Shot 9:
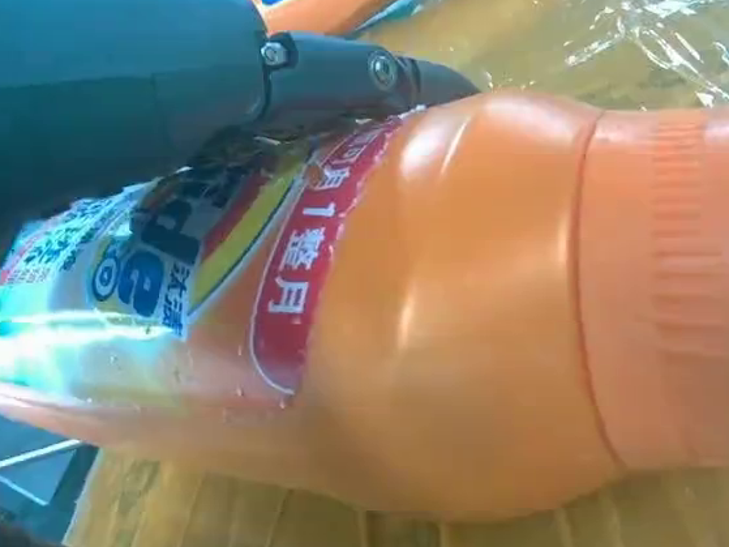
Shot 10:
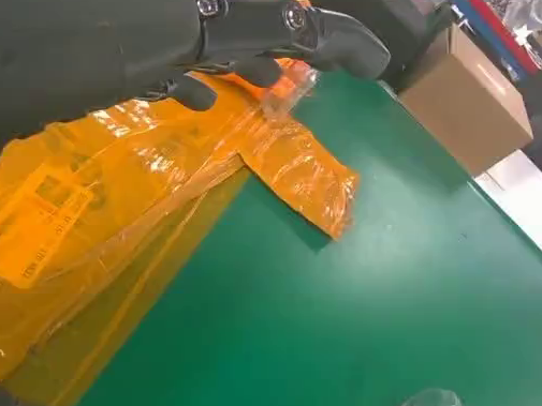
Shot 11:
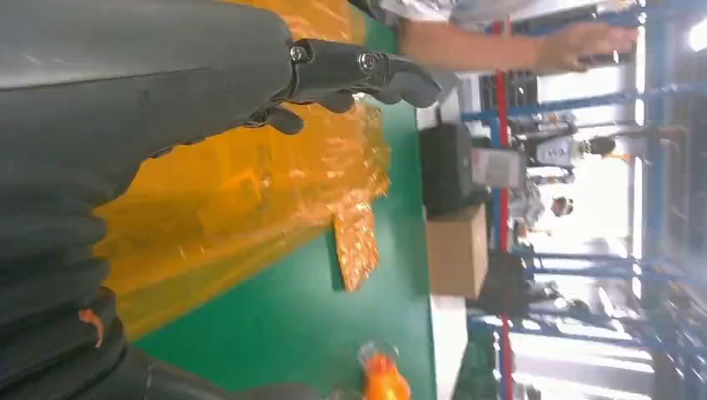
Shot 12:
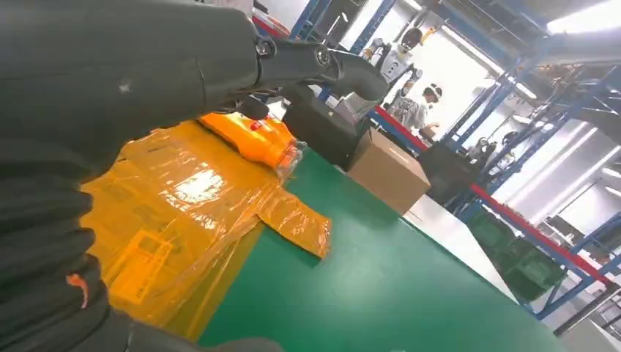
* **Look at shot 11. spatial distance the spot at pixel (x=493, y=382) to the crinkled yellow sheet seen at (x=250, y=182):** 2837 millimetres
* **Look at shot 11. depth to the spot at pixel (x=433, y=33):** 765 millimetres
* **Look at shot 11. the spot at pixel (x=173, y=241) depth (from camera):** 286 millimetres
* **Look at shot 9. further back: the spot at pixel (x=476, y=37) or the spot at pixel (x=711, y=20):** the spot at pixel (x=476, y=37)
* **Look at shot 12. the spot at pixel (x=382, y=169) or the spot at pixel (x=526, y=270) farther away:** the spot at pixel (x=526, y=270)
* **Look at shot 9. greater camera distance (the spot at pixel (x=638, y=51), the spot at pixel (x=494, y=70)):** the spot at pixel (x=494, y=70)
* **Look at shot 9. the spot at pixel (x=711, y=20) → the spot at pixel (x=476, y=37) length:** 141 millimetres
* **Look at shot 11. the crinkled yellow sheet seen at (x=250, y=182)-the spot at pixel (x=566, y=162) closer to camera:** the crinkled yellow sheet seen at (x=250, y=182)
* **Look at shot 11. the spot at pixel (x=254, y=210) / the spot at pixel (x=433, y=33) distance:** 606 millimetres
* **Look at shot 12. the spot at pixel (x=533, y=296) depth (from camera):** 2482 millimetres
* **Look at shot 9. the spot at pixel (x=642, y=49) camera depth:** 217 millimetres
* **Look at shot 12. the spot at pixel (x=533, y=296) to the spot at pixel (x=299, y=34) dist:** 2867 millimetres
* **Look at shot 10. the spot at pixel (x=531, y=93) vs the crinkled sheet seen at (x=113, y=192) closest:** the crinkled sheet seen at (x=113, y=192)
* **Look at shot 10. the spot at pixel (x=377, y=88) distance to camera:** 803 millimetres
